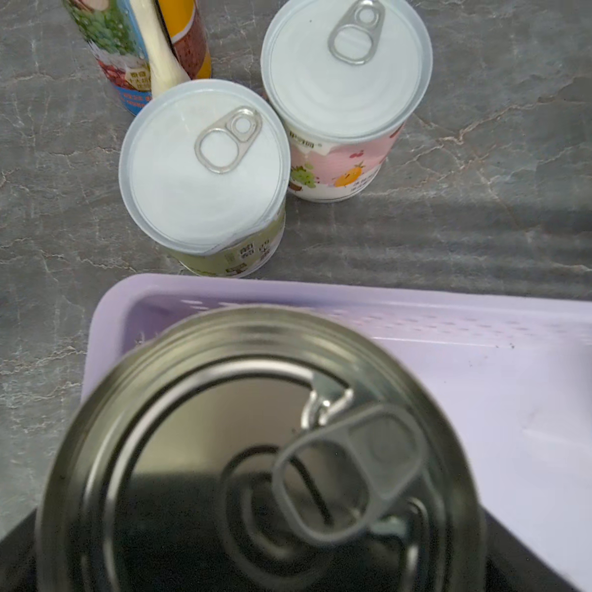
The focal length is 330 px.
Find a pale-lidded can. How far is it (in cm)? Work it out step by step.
Location: (348, 52)
Opposite edges: (270, 100), (420, 100)
Size in pixels = 420 − 270 = 150 px
Actual size ≈ 6.5 cm
Distance = focal length × actual size / size in pixels = 330 × 6.5 / 150 = 14.3 cm
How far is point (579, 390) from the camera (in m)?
0.180
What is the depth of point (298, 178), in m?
0.183
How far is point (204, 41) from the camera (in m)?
0.189
